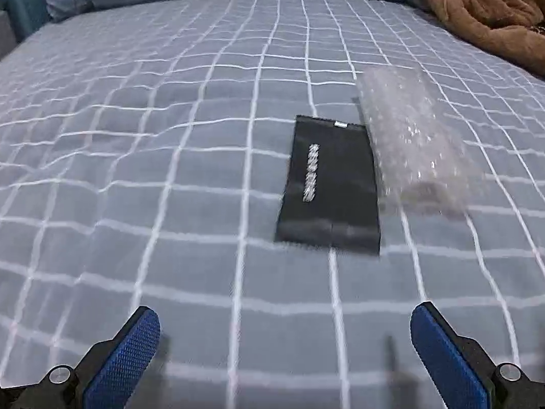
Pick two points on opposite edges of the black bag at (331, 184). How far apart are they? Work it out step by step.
Physical size ≈ 5.8 cm
Endpoints: (287, 178), (377, 191)
Size in pixels = √((377 − 287)² + (191 − 178)²) = 91 px
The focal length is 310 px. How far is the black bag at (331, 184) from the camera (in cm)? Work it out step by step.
Depth = focal length × physical size ÷ size in pixels = 310 × 5.8 ÷ 91 = 19.8 cm
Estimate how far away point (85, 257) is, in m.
0.152
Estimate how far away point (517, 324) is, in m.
0.134
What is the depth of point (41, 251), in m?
0.156
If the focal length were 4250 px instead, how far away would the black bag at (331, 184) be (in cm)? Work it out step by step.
Depth = focal length × physical size ÷ size in pixels = 4250 × 5.8 ÷ 91 = 270.9 cm
